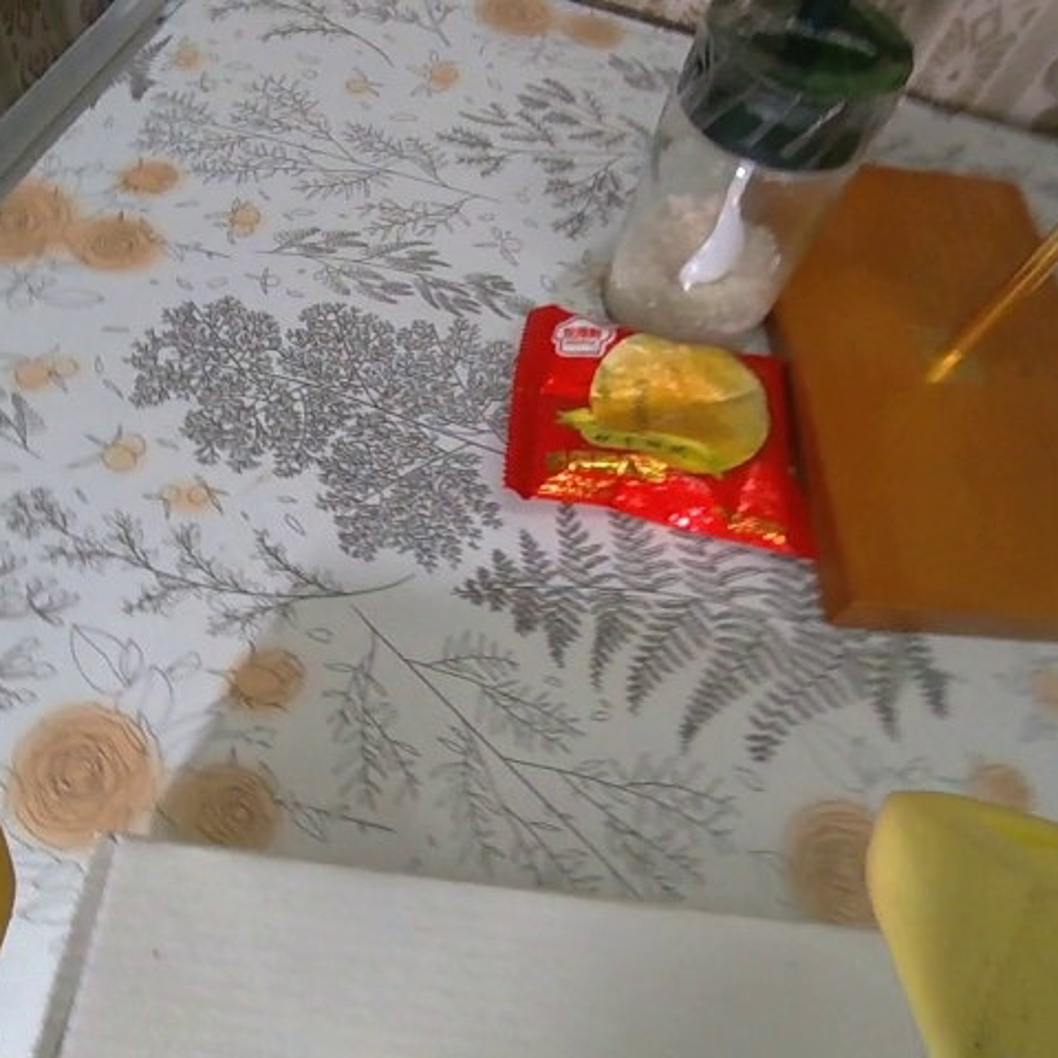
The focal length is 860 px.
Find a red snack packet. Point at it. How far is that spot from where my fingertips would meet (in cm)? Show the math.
Where the fingertips would meet: pixel (438, 844), depth: about 9.4 cm
Red snack packet: pixel (657, 430), depth: about 28.6 cm
Forward = object depth - fingertip depth = 28.6 - 9.4 = 19.2 cm
Right of the fingertips: about 7.7 cm
Down from the fingertips: about -6.7 cm
Straight-line distance = sqrt(forward^2 + right^2 + down^2) = sqrt(19.2^2 + 7.7^2 + (-6.7)^2) = 21.7 cm
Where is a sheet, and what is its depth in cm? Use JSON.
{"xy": [459, 970], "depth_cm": 19.1}
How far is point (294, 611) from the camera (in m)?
0.265
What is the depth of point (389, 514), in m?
0.284
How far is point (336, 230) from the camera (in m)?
0.345
